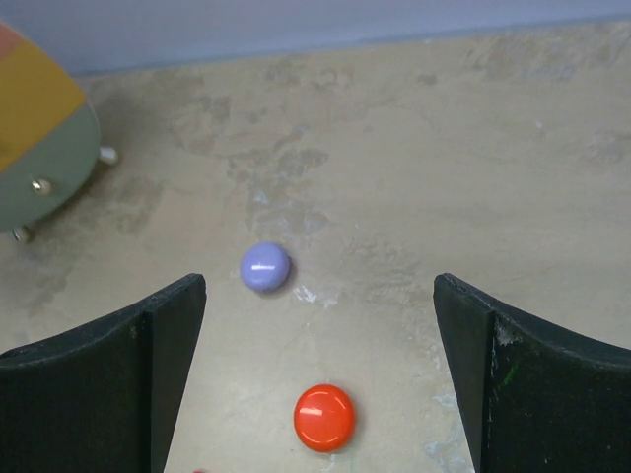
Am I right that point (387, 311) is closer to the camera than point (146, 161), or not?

Yes.

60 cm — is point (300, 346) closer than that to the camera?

Yes.

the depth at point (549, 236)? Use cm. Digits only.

32.9

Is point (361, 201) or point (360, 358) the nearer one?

point (360, 358)

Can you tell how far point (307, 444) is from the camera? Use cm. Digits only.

29.1

